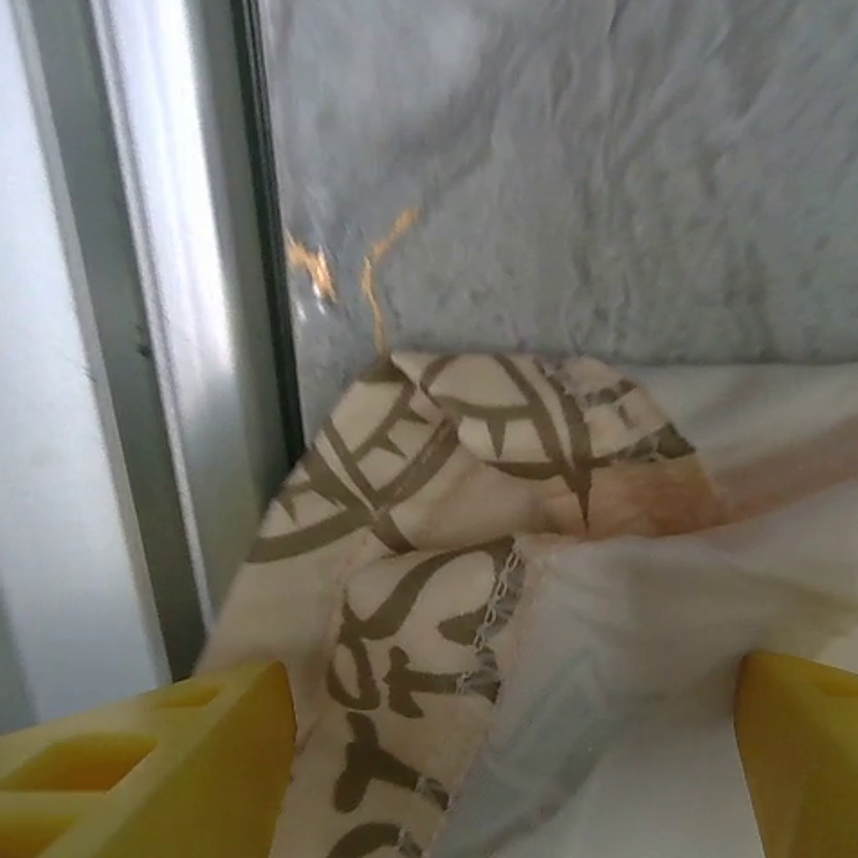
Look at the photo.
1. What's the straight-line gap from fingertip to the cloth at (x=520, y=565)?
~2 centimeters
